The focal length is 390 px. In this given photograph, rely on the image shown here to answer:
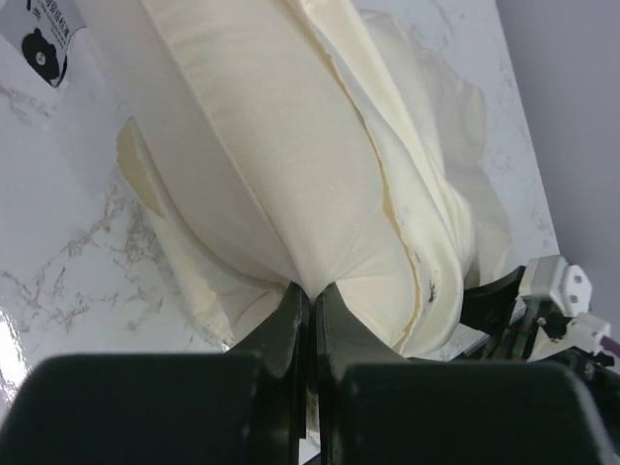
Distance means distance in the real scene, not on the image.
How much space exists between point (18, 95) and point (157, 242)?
16.3 centimetres

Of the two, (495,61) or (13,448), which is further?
(495,61)

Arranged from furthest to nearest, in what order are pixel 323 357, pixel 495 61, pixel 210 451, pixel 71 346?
pixel 495 61
pixel 71 346
pixel 323 357
pixel 210 451

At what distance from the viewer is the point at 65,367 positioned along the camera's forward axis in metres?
0.033

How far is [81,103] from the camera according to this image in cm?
34.3

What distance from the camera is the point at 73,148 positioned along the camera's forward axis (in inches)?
13.26

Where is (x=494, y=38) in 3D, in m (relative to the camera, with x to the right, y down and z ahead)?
(0.330, -0.347, 0.681)

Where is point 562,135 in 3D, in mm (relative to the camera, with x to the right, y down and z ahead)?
(473, -182, 709)

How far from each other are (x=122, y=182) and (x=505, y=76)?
666 mm

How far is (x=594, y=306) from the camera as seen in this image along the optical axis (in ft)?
2.471

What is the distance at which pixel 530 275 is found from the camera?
0.935ft

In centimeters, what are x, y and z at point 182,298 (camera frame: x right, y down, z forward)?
(-12.2, 6.3, 37.0)

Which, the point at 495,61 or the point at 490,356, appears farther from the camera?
the point at 495,61

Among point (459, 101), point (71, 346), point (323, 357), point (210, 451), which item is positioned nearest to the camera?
point (210, 451)

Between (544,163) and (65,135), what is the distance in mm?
790

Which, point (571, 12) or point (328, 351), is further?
point (571, 12)

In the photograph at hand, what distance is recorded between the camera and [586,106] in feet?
2.186

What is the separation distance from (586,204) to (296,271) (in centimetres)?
77.2

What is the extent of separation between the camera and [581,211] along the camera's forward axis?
0.719 meters

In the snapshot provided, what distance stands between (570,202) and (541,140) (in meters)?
0.133

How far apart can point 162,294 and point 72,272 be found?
0.076m

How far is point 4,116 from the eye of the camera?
1.032 feet

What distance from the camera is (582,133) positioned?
0.682m
